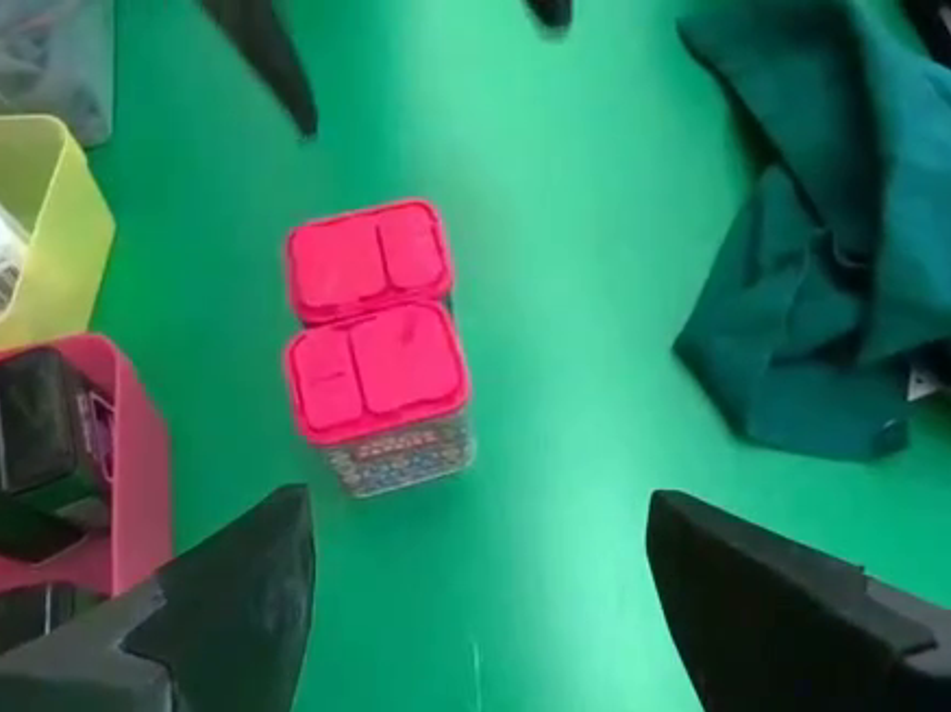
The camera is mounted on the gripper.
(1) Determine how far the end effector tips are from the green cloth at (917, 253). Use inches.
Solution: approximately 10.6 inches
